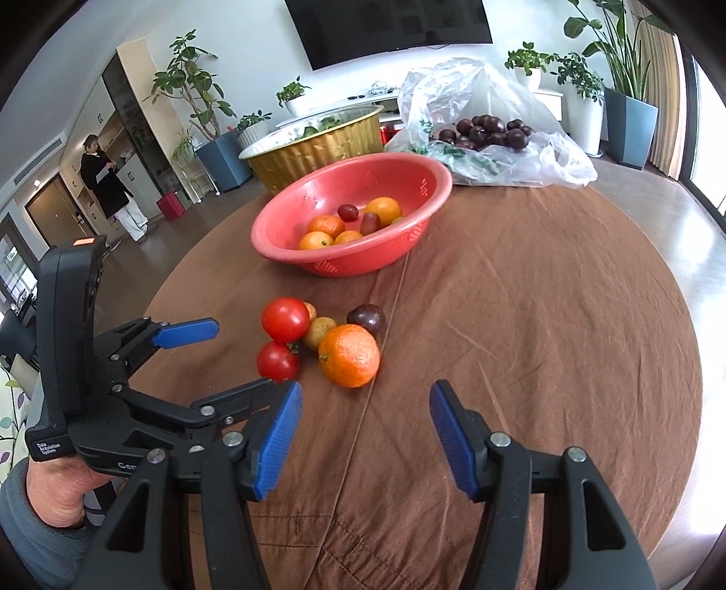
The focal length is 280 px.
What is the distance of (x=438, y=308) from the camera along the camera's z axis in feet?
0.664

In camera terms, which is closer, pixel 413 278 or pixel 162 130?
pixel 413 278

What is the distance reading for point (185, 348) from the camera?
0.255 m

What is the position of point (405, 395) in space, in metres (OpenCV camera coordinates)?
(0.026, 0.050, 0.167)

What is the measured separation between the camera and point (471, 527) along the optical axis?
0.106 metres

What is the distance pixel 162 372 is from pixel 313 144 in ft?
1.081

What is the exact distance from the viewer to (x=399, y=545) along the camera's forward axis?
10.9 centimetres

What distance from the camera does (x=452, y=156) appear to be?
267 millimetres

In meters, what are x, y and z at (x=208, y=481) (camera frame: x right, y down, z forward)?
(-0.041, 0.044, 0.055)

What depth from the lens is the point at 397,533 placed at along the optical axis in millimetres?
114

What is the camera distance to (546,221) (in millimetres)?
233

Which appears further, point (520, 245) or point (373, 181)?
point (373, 181)

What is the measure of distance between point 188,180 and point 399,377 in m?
3.146

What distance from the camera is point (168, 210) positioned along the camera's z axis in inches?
92.08

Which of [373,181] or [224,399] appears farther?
[373,181]

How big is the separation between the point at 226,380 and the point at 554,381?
0.815ft

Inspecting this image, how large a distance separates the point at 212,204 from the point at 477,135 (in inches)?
102.85

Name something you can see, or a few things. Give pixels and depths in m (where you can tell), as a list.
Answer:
- yellow-green fruit (320, 331)
- red colander bowl (344, 268): 0.218 m
- person (108, 181)
- gold foil tub (317, 145): 0.307 m
- clear plastic bag (477, 105)
- dark purple fruit (366, 317): 0.187 m
